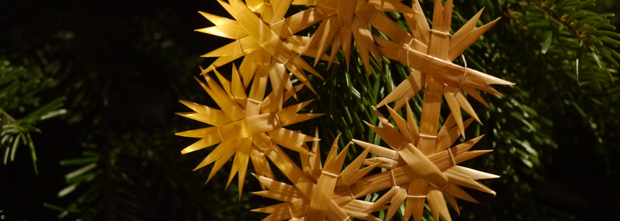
Prompt: camera to the pointed straw spike located at (x=454, y=108) distance pls
Answer in cm. Reply in plain English.
Response: About 16.0 cm.

Prompt: What's the as-the-crow-flies distance from the star with many rays located at (x=244, y=125) to the pointed straw spike located at (x=454, y=108)? Answer in cm. Reply in plain English.
Response: Around 6.9 cm, point to point.

Prompt: Need the farther of point (x=259, y=40) and point (x=516, y=31) from the camera. Reply in plain English.
Response: It's point (x=516, y=31).

Prompt: For this image, determine the depth of the star with many rays located at (x=244, y=125). Answer in cm. Reply in plain English.
Response: About 17.0 cm.

Prompt: How far from the camera would you say point (x=259, y=142) is? Answer in cm. Reply in plain English.
Response: Maybe 17.6 cm.

Prompt: How far away does point (x=218, y=127) sit from the point where this was shot? Answer in cm. Reply in plain English.
Response: Its depth is about 17.5 cm.

